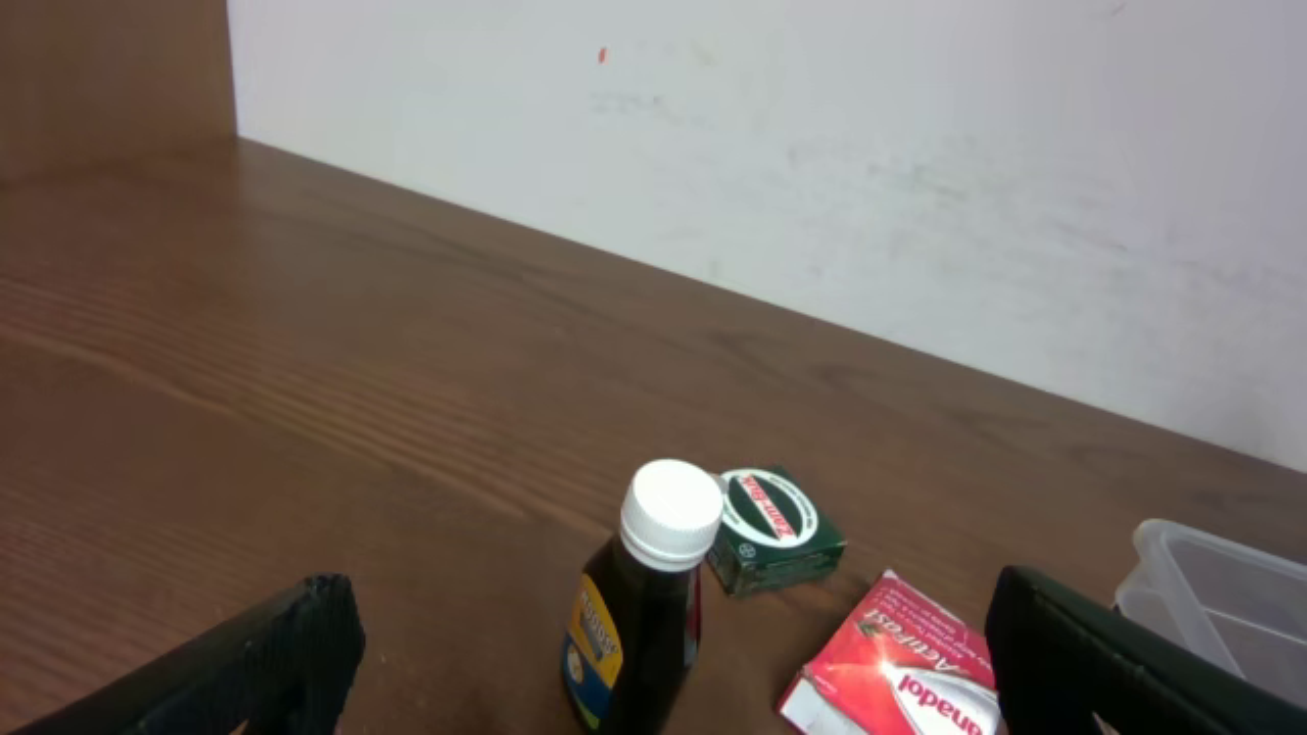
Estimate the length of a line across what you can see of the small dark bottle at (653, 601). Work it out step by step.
Actual size ~ 4.0 cm
Endpoints: (582, 581), (700, 615)
Size in the image = sqrt((700 - 582)**2 + (615 - 581)**2) = 123 px
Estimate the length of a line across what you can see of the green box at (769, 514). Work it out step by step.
Actual size ~ 6.1 cm
Endpoints: (761, 471), (783, 587)
Size in the image = sqrt((783 - 761)**2 + (587 - 471)**2) = 118 px
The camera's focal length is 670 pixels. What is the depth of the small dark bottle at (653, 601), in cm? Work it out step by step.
Depth = focal length * actual size / size in the image = 670 * 4.0 / 123 = 21.8 cm
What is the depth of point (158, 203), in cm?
50.9
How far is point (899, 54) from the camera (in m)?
0.50
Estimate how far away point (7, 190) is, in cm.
47.3
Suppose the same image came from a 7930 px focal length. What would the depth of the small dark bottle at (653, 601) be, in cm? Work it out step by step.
Depth = focal length * actual size / size in the image = 7930 * 4.0 / 123 = 257.9 cm
